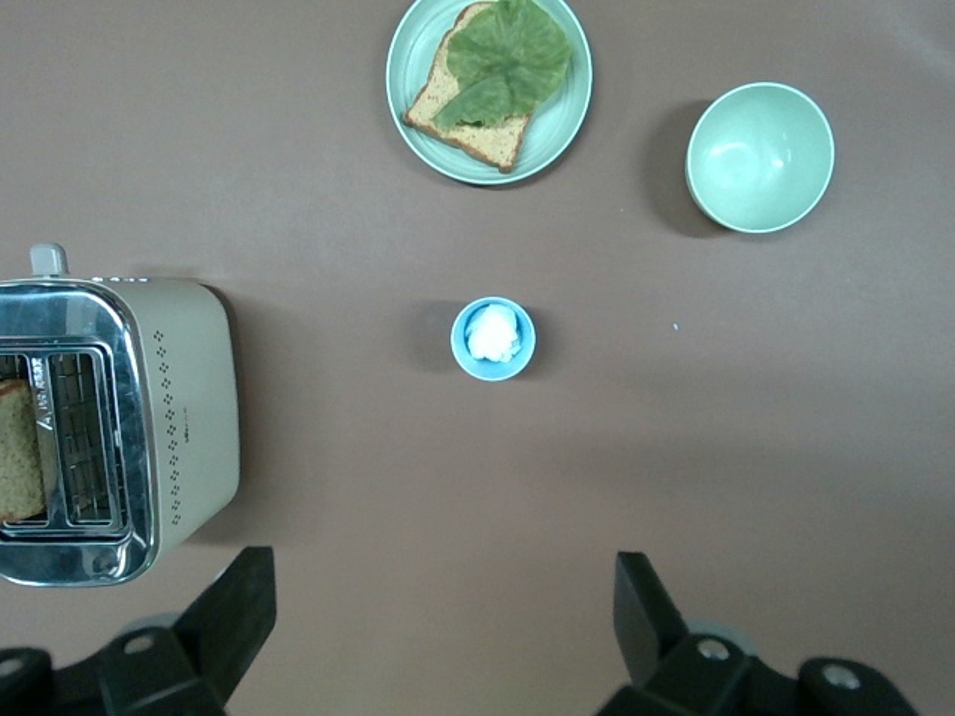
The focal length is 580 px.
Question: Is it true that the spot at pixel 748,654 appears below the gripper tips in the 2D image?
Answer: yes

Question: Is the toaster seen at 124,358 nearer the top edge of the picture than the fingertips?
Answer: yes

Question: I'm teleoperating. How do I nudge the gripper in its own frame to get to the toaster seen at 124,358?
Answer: left: 26.6cm, up: 4.2cm and forward: 28.2cm

